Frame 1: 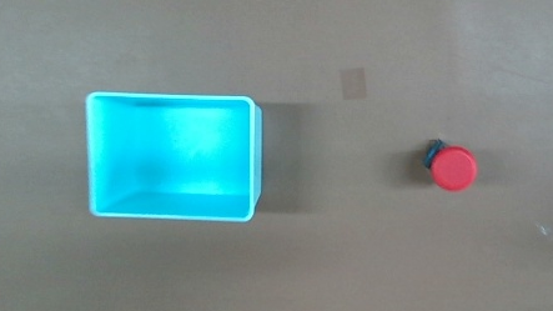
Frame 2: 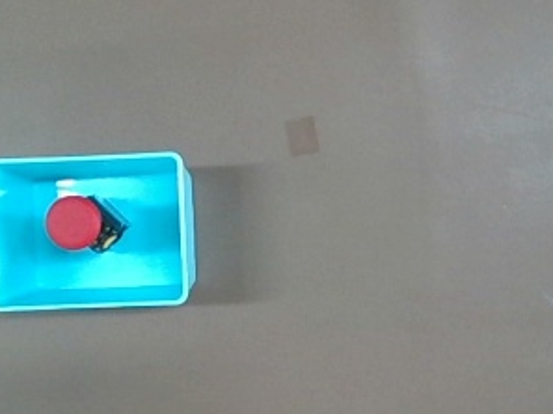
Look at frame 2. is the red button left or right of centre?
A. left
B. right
A
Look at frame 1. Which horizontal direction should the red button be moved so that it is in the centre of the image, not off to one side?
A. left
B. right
A
